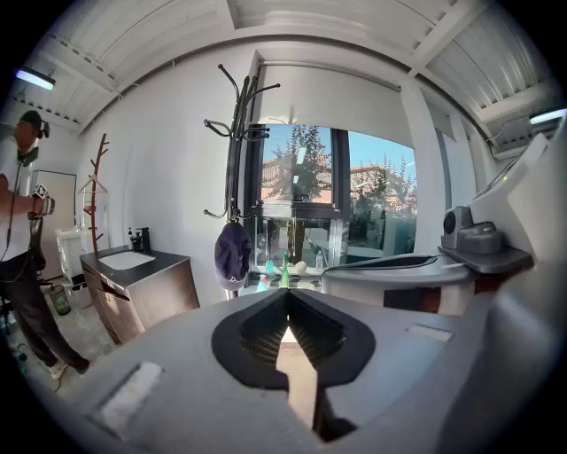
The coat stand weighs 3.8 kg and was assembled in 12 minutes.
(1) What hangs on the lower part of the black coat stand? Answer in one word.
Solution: Cap
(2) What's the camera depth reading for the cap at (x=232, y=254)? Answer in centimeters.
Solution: 39.4 centimeters
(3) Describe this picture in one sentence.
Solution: A fisheye view from a gripper shows a bright room with a coat stand by a window, a small cabinet with a sink, and a person standing at the left.
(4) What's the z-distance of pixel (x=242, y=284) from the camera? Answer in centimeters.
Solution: 45.2 centimeters
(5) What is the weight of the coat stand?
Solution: The coat stand weighs 3.8 kg.
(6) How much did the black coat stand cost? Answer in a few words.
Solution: Can't tell from the photo.
